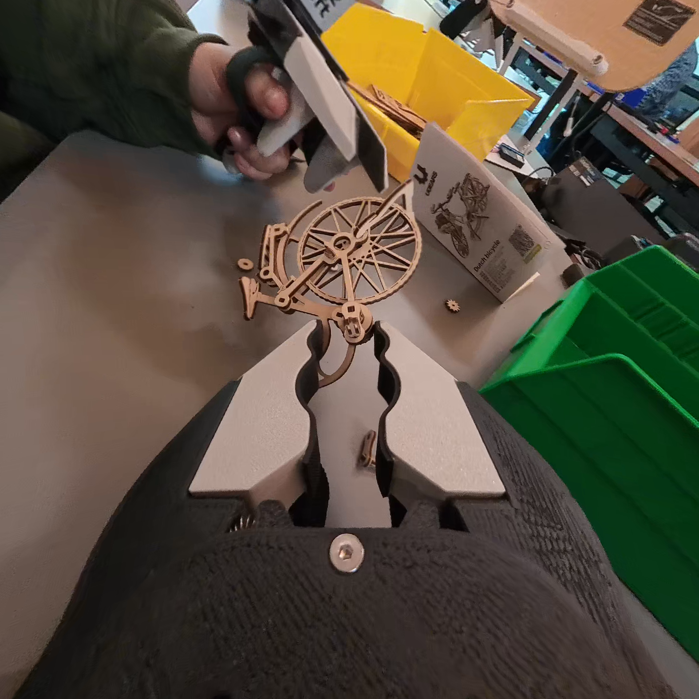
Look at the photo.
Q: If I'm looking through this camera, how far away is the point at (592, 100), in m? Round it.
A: Looks like 1.72 m.
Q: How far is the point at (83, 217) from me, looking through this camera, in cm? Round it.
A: It's roughly 19 cm from the lens.
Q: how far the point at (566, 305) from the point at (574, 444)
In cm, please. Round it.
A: Around 13 cm, point to point.
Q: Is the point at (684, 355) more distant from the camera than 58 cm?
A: No.
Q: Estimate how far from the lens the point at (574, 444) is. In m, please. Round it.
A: Around 0.16 m.
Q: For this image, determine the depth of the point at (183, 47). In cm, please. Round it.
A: 21 cm.
